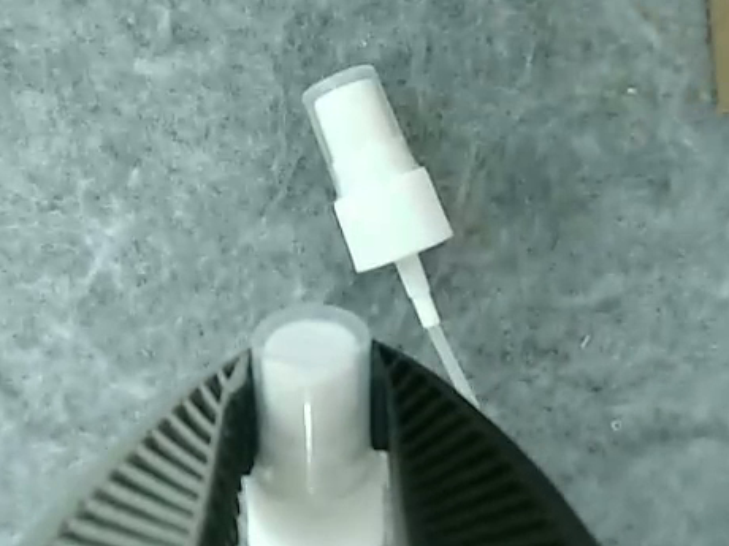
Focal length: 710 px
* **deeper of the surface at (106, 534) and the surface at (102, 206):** surface at (102, 206)
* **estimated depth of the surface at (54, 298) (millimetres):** 167
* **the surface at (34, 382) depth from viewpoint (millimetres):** 170
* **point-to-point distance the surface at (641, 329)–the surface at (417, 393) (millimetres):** 81
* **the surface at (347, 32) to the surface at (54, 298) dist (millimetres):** 91
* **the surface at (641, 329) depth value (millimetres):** 170
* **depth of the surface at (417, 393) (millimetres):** 113
